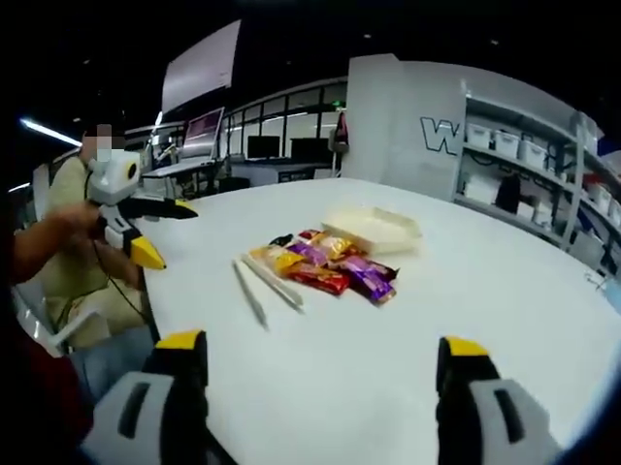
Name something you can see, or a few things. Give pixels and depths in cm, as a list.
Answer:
- shallow cream tray (373, 229): 43.4 cm
- snacks (325, 264): 27.7 cm

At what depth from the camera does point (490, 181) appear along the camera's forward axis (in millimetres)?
1548

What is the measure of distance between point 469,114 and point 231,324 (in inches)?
109.43

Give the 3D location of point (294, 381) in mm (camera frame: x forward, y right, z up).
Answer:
(135, -20, -109)

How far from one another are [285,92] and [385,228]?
444.3 cm

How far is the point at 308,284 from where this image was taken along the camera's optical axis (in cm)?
25.4

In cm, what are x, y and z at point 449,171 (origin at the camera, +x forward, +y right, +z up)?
(203.6, 159.3, 89.5)

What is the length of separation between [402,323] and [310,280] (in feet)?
0.39

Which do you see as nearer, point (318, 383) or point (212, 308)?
point (318, 383)

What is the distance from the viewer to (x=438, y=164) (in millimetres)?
2091

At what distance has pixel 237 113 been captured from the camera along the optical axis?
14.964 feet

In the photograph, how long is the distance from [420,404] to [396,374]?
3.7 centimetres

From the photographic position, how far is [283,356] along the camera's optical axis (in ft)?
0.51

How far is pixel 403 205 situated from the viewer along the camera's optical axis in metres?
0.69

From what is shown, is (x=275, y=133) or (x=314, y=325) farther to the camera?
(x=275, y=133)

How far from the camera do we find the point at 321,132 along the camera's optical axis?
344.1 centimetres

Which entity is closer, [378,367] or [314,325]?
[378,367]

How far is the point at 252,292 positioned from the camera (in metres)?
0.23
